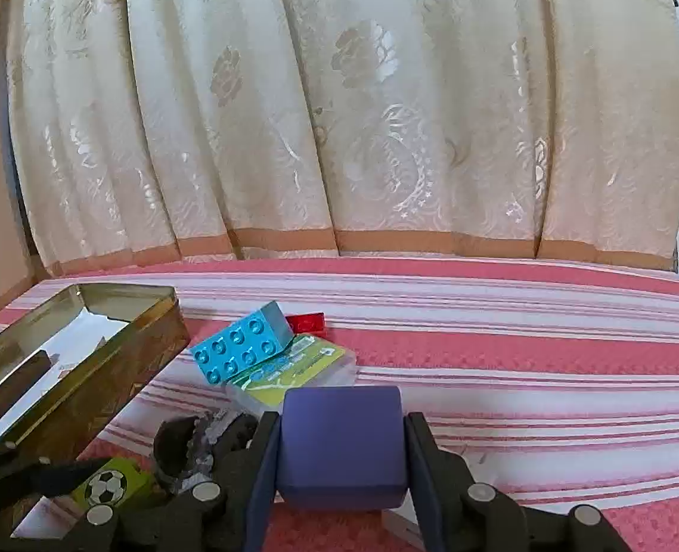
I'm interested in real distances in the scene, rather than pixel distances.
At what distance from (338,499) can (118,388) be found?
0.712 ft

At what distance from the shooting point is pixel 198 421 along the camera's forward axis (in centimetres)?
17.9

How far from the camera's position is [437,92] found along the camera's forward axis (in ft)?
1.242

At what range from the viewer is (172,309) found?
29.1cm

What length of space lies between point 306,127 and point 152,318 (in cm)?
28.7

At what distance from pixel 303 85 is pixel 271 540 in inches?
18.00

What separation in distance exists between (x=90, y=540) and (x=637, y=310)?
452 millimetres

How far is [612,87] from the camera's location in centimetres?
31.1

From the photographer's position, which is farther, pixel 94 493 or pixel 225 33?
pixel 225 33

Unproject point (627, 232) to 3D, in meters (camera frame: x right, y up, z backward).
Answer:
(0.401, 0.077, -0.396)

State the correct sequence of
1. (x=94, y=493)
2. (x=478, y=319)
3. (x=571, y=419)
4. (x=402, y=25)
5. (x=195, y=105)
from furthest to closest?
(x=195, y=105) > (x=402, y=25) > (x=478, y=319) > (x=571, y=419) > (x=94, y=493)

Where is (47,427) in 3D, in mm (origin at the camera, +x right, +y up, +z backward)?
(-190, -89, -165)

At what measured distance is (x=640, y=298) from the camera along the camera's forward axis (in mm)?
323

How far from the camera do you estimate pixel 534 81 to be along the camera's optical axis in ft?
1.126

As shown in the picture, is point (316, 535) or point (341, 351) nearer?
point (316, 535)

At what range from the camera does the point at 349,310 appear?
13.62 inches

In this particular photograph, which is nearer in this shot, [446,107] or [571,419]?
[571,419]

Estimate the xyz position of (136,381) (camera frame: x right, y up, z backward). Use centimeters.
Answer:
(-16.2, -7.8, -25.0)

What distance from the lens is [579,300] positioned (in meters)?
0.330

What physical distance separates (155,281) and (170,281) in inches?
1.08

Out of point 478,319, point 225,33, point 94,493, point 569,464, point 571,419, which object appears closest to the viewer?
point 94,493

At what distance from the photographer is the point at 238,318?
0.353 metres

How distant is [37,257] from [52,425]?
640 millimetres
